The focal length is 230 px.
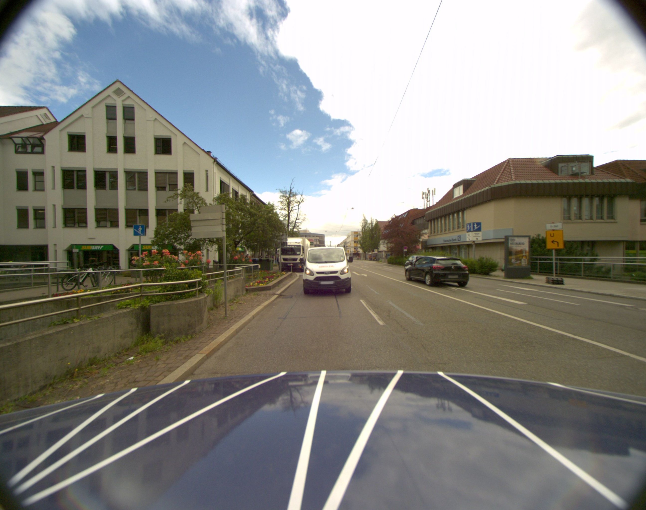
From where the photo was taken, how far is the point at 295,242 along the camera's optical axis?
22.6 m

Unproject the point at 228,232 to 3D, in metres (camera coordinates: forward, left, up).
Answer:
(14.35, 6.04, 1.57)

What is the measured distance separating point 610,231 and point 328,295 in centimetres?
2883

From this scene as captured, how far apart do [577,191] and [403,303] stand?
82.4 ft

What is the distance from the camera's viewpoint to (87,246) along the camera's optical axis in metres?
20.0

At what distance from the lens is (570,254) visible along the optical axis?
16441mm

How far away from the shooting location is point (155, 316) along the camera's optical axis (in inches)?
151

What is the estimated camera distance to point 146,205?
66.8ft

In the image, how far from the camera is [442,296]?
28.5 feet

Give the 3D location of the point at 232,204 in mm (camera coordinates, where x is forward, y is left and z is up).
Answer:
(13719, 5537, 3187)

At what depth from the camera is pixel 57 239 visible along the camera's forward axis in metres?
19.7

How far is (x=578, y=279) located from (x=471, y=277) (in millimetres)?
10928

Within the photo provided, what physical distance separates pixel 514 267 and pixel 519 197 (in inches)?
461

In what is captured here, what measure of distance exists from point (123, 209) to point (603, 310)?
97.1ft

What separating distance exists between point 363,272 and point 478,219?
1441 centimetres

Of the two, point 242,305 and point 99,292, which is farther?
point 99,292

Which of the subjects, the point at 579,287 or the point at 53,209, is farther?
the point at 53,209

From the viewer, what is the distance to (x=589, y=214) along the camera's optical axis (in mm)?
21253

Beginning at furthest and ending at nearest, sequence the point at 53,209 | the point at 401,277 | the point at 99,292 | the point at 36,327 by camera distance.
the point at 53,209, the point at 401,277, the point at 99,292, the point at 36,327

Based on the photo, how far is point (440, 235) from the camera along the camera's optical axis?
106 ft

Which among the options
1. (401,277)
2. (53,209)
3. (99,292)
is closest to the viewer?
(99,292)

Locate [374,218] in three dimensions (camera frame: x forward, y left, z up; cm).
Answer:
(6732, -1490, 1150)

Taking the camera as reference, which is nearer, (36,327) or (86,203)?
(36,327)
